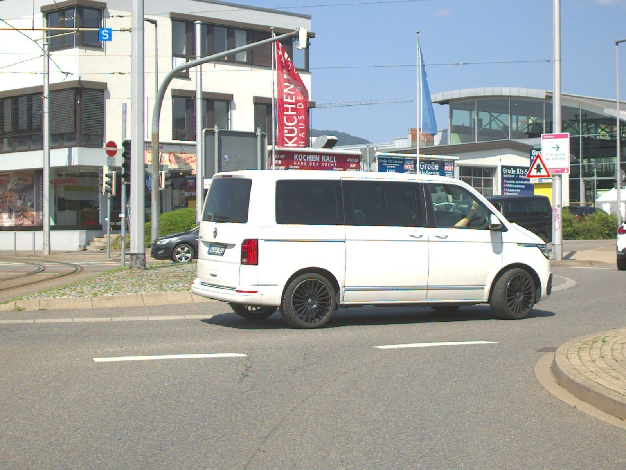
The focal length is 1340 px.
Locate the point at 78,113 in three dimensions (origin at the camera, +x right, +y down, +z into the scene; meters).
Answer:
(-10.16, -5.22, 58.08)

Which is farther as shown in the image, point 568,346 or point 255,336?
point 255,336

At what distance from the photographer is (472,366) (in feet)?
42.4

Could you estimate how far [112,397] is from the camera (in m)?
10.8

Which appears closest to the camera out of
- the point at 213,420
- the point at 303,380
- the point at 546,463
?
the point at 546,463

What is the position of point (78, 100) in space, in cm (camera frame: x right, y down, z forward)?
(-1004, -574, 5756)

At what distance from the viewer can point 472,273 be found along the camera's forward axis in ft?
56.5

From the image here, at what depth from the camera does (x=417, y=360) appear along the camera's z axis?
13358mm

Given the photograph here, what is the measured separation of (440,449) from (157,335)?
8.24 metres

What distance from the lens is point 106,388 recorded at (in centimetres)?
1144

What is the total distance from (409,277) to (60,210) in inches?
1518

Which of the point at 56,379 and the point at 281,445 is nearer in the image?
the point at 281,445

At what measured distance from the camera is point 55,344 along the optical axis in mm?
15155

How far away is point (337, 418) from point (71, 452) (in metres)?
2.13

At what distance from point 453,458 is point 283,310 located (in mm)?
8061

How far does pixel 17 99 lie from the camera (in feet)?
201

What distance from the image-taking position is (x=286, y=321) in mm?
16172

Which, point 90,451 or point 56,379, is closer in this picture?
point 90,451

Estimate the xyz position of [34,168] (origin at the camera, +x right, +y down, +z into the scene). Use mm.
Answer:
(-12175, -2894, 58684)

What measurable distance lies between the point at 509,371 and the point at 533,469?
471 centimetres

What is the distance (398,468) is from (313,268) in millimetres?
8430

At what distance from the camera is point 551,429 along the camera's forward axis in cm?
925

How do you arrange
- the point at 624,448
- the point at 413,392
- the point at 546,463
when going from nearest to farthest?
the point at 546,463 < the point at 624,448 < the point at 413,392
